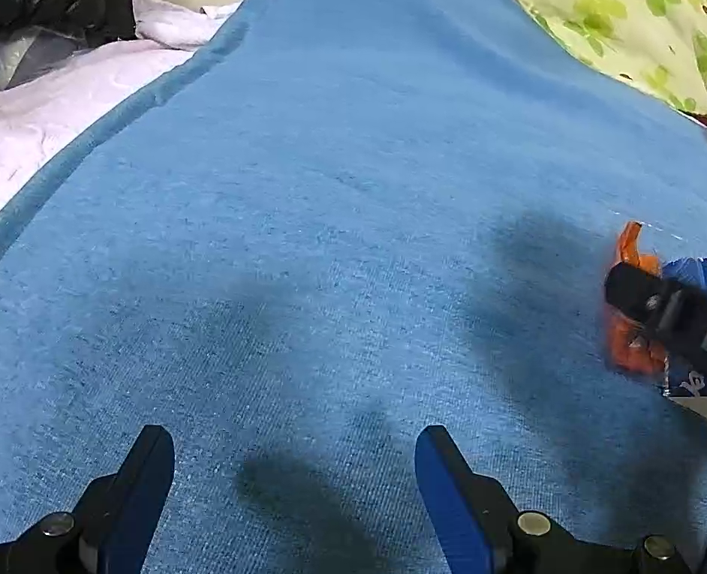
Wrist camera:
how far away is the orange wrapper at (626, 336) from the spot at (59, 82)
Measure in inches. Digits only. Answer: 17.6
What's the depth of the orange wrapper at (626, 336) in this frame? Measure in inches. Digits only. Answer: 7.2
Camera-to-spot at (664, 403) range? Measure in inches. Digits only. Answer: 7.0
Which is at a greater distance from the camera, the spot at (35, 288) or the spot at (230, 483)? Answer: spot at (35, 288)
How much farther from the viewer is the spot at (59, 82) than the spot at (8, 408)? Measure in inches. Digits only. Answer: 7.1
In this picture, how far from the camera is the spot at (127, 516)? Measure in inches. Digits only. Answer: 2.8
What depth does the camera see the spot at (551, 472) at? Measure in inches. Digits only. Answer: 5.9
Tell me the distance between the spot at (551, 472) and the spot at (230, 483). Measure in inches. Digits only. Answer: 4.5
